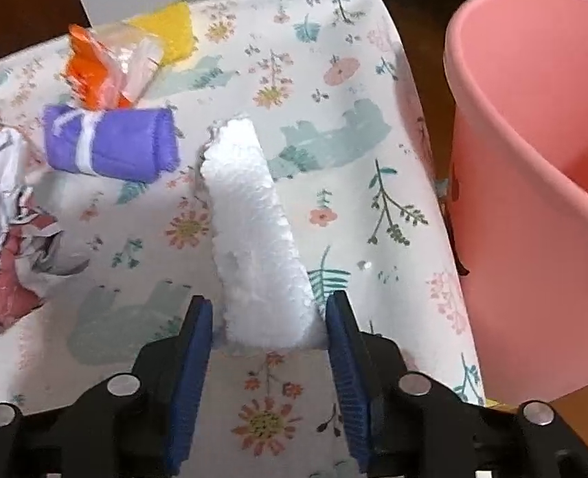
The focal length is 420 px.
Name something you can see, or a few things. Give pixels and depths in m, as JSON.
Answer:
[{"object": "purple cloth roll", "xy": [112, 143], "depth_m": 0.192}, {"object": "white foam strip", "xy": [255, 239], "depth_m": 0.134}]

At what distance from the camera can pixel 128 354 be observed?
6.01 inches

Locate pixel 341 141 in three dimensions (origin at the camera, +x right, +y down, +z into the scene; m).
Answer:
(0.023, -0.046, 0.199)

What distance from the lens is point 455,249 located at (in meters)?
0.23

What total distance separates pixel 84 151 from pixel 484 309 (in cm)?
22.9

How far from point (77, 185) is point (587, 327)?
0.27m

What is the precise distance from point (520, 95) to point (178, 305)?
25.3 centimetres

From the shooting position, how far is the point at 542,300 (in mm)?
161

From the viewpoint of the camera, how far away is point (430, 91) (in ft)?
3.15

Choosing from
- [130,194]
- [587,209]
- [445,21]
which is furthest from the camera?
[445,21]

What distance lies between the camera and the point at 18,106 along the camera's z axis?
274 millimetres

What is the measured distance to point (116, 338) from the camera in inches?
6.20

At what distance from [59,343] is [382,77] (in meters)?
0.20

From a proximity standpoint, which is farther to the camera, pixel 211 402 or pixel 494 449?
pixel 211 402

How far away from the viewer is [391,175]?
0.17m

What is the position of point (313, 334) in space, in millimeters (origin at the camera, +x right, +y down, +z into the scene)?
(6, 27, 117)

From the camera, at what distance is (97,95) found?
20.3 cm

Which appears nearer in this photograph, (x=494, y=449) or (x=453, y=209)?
(x=494, y=449)
